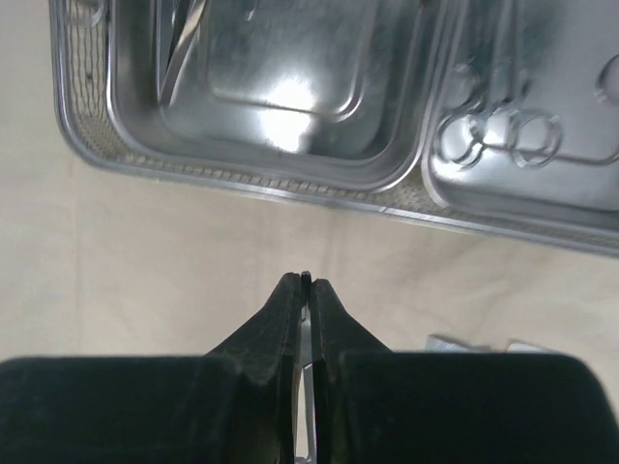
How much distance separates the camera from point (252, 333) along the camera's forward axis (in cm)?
9.2

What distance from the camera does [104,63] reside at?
198 millimetres

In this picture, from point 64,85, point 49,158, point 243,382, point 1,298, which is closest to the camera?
point 243,382

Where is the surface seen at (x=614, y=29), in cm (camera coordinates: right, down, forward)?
(16.4, -10.9, 22.1)

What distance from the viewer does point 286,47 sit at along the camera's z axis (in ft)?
0.77

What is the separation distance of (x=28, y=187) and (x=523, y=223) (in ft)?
0.98

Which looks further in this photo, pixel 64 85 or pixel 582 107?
pixel 582 107

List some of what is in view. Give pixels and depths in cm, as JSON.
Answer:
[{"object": "tray", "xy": [289, 97], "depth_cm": 24.3}]

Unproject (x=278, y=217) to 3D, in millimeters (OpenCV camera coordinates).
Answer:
(-20, -9, 269)

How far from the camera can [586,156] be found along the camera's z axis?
0.794ft

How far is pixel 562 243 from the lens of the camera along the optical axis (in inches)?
7.78

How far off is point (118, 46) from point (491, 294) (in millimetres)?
262

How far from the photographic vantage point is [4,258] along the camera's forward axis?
0.951ft

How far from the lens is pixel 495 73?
232 mm

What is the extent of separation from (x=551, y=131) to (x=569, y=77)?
0.03 metres

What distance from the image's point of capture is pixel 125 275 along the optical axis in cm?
28.8

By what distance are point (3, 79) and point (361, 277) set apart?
9.92 inches

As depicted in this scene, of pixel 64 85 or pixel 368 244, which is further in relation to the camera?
pixel 368 244
